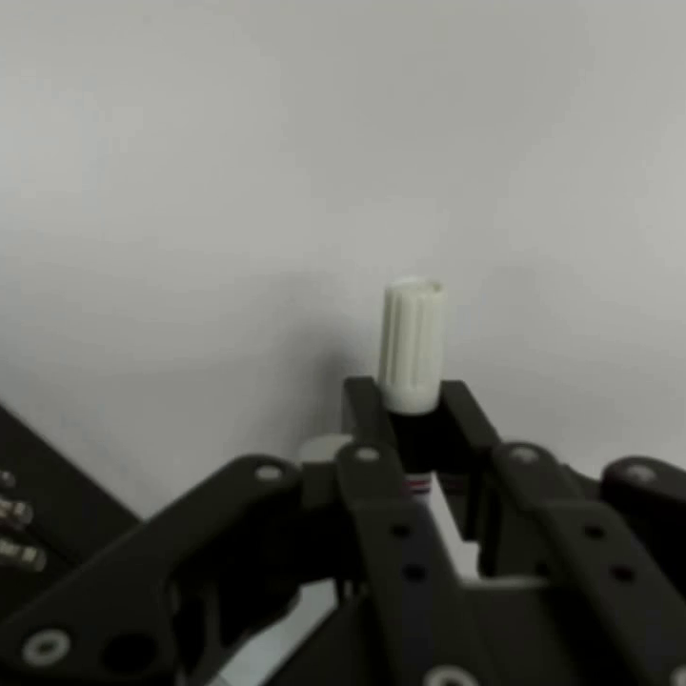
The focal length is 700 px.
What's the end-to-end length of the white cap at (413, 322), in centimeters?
3.2 cm
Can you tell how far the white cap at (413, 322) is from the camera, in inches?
6.2 in
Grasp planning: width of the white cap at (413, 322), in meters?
0.014 m
